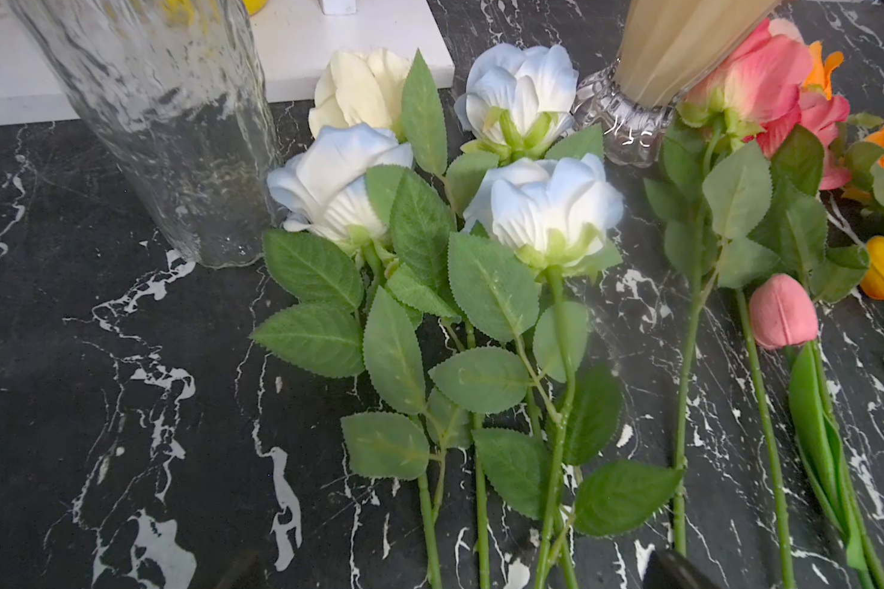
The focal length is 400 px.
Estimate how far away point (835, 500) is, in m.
0.232
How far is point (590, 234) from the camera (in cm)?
21.3
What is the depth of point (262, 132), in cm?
18.8
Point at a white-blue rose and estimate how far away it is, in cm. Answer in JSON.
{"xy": [516, 103], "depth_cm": 25.5}
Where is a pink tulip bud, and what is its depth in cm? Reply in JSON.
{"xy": [785, 323], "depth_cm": 25.5}
